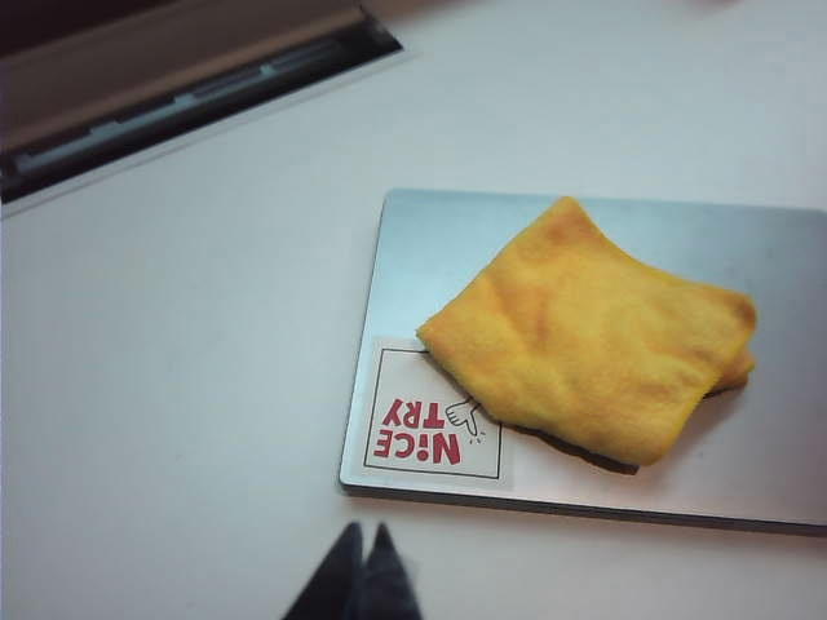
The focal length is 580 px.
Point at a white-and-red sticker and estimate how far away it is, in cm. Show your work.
Pixel: (429, 426)
Opposite edges: (370, 406), (488, 418)
Apparent size = √((488 − 370)² + (418 − 406)²) = 119 px
Real size ≈ 7.1 cm
Depth = focal length × real size ÷ apparent size = 580 × 7.1 ÷ 119 = 34.6 cm
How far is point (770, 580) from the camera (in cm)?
31.4
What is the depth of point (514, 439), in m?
0.338
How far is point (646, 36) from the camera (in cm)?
57.4
